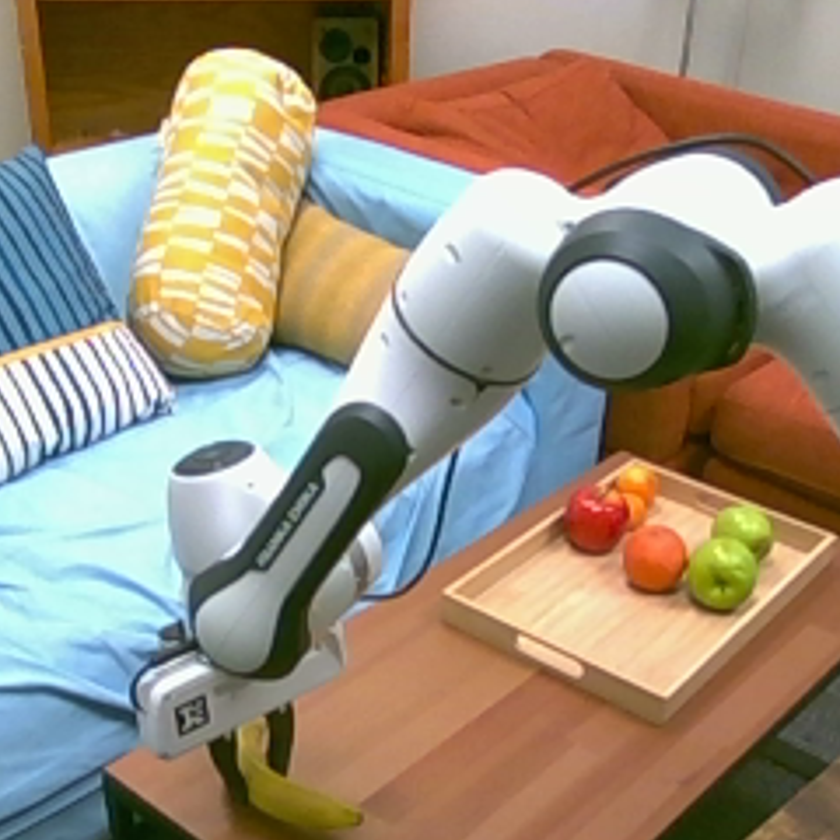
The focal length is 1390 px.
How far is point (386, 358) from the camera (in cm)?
92.1
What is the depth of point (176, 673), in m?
1.159
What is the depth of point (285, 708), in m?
1.249
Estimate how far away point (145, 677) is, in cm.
114.8
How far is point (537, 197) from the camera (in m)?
0.847
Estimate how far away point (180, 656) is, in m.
1.159
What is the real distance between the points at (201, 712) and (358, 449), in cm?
34.9
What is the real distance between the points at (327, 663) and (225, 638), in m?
0.243
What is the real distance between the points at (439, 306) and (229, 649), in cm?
30.0
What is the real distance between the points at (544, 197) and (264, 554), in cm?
31.1
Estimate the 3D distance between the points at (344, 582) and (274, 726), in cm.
24.0
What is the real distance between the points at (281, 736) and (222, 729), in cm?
7.5
